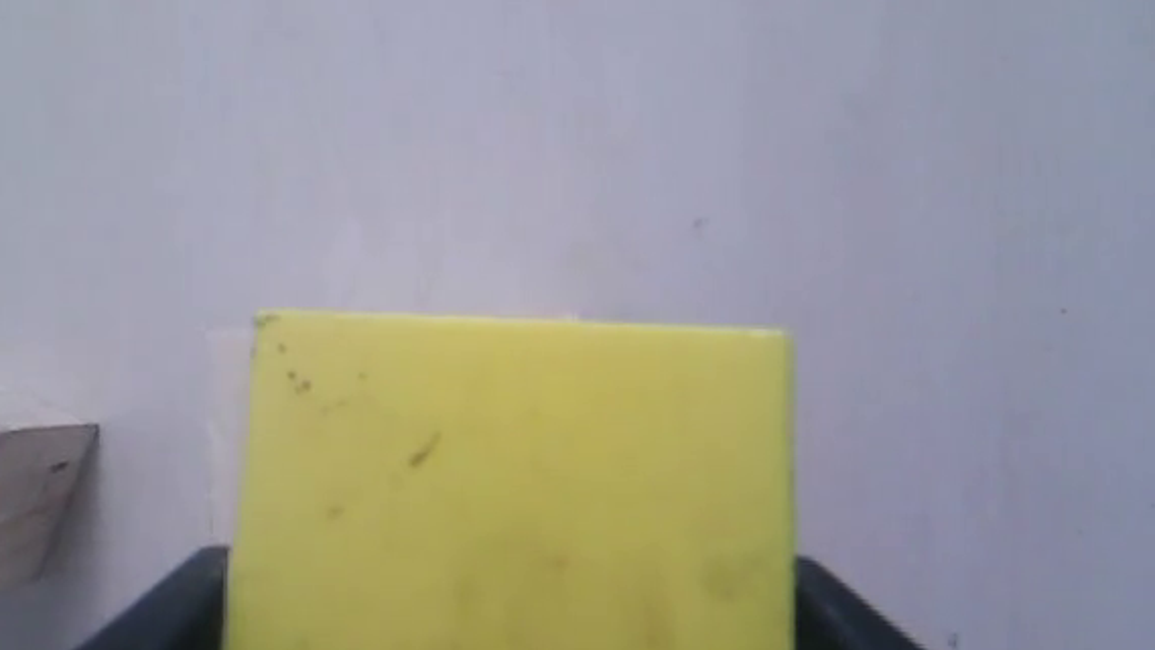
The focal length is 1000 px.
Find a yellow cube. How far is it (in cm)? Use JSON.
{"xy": [510, 610], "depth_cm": 10.4}
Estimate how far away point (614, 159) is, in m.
0.28
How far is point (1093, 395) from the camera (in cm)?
26.8
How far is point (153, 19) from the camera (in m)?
0.29
